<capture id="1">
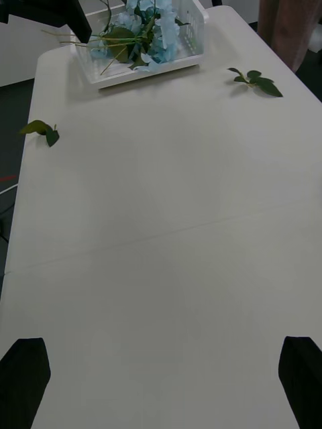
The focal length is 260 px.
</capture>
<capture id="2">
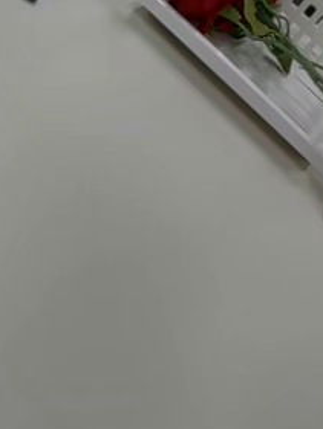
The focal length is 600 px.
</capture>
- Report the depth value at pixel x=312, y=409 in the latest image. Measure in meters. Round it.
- It's roughly 0.54 m from the lens.
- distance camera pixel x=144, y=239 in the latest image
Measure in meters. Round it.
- Pixel x=144, y=239 in the latest image sits about 0.55 m away.
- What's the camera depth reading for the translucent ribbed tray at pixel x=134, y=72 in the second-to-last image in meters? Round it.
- 0.72 m or so.
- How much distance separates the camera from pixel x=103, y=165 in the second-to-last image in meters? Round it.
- Somewhere near 0.60 m.
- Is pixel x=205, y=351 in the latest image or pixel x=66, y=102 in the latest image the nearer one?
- pixel x=205, y=351 in the latest image
